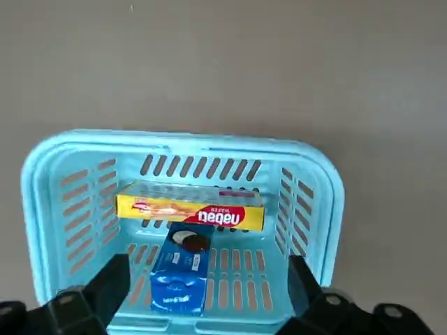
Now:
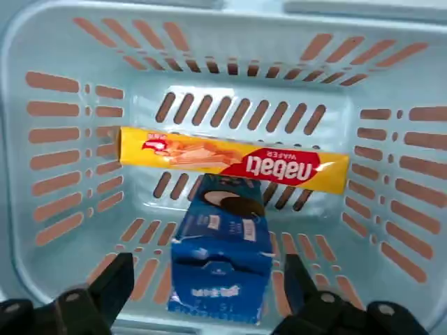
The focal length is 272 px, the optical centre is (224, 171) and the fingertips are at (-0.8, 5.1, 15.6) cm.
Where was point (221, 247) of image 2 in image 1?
[178, 275]
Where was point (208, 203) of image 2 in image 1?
[174, 242]
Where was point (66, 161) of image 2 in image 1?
[83, 220]
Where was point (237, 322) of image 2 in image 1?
[190, 315]
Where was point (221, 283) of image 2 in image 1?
[178, 295]
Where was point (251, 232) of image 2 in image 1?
[196, 264]
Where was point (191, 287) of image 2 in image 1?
[162, 297]
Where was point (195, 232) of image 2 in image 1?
[163, 267]
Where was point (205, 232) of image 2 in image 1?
[170, 266]
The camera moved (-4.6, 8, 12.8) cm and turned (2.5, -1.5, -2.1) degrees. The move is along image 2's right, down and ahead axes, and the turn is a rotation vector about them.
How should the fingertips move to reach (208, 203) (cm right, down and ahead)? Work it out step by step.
In image 1: (174, 242)
Lens distortion: small
Without the rotation = (174, 242) rotated by (-2.5, 1.5, 2.1) degrees = (178, 253)
Disparity in y = 253 - 203 = 50 px
Pixels from centre = 253 - 171 = 82 px
Depth = (focal length * move down - pixels from centre * move ahead) / disparity = (272 * 8 - 82 * 12.8) / 50 = (2176 - 1049.6) / 50 = 1126.4 / 50 = 22.5 cm
Right of the camera = (x - centre x) * depth / focal length = (208 - 224) * 22.5 / 272 = -1.3 cm
Down from the camera = (y - centre y) * depth / focal length = (203 - 171) * 22.5 / 272 = 2.6 cm
From the fingertips = (right, down, depth) - fingertips = (-1.3, 2.6, 22.5) - (-0.8, 5.1, 15.6) = (-0.5, -2.5, 6.9) cm
Would closing now pinch that exact spot? no
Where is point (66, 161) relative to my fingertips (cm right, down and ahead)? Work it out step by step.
In image 1: (83, 220)
Lens distortion: small
Without the rotation = (83, 220) rotated by (-2.5, 1.5, 2.1) degrees = (89, 227)
Disparity in y = 227 - 161 = 66 px
Pixels from centre = 227 - 171 = 56 px
Depth = (focal length * move down - pixels from centre * move ahead) / disparity = (272 * 8 - 56 * 12.8) / 66 = (2176 - 716.8) / 66 = 1459.2 / 66 = 22.1 cm
Right of the camera ~ -13.0 cm
Down from the camera ~ -0.8 cm
From the fingertips = (right, down, depth) - fingertips = (-13.0, -0.8, 22.1) - (-0.8, 5.1, 15.6) = (-12.2, -5.9, 6.5) cm
Would closing now pinch that exact spot? no
